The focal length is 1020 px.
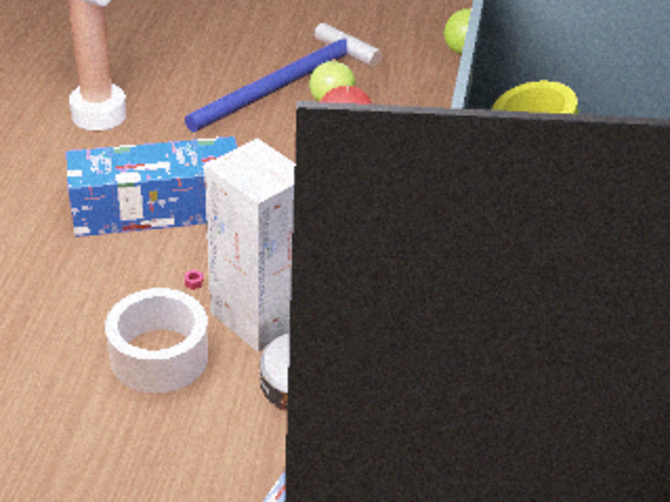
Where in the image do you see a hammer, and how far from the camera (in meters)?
(286, 76), 1.414 meters

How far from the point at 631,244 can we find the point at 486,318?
90mm

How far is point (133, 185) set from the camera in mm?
1135

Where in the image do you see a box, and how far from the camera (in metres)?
(250, 242), 0.955 metres

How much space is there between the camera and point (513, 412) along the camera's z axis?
63.8cm

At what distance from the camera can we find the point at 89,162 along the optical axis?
3.787 feet

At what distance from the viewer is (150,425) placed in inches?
37.90

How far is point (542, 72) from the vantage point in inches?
53.74

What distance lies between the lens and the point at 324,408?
2.096ft

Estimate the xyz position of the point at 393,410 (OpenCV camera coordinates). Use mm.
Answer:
(37, 100, 639)

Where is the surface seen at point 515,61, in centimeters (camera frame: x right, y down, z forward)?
(23.9, -25.0, 136.3)

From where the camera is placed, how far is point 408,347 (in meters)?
0.602

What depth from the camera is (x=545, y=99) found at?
1275 millimetres
